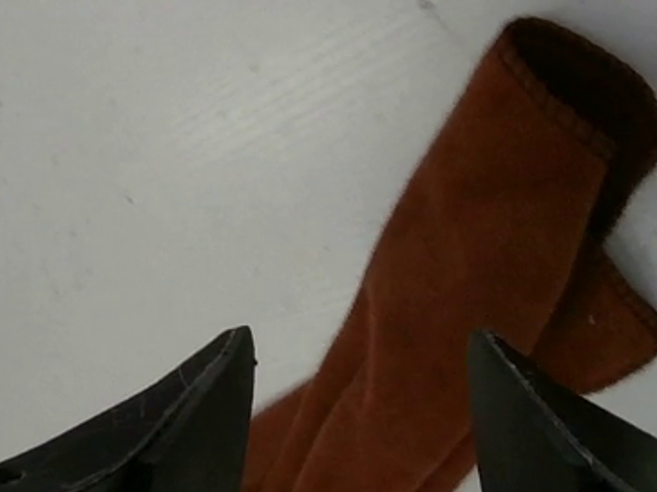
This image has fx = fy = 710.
Next: point (627, 49) or point (228, 136), which is closer to the camera?
Looking at point (627, 49) and point (228, 136), what sits nearer the lens is point (627, 49).
In terms of distance from the camera, does point (189, 118) exceed point (102, 219)?
no
how far away is point (433, 465) from the camera in this shot
Give it in millimetres. Roughly is fine.
From where the picture was taken, point (433, 465) is about 247 millimetres away.
Compare point (8, 189) with point (252, 169): which one is closer to the camera?
The nearer to the camera, of point (8, 189) and point (252, 169), is point (252, 169).
How far apart, point to point, are point (8, 189) and point (102, 219)? Give it in millimetres. Roughly is fine.
Straight-line distance, point (8, 189) to point (102, 219): 56 millimetres.
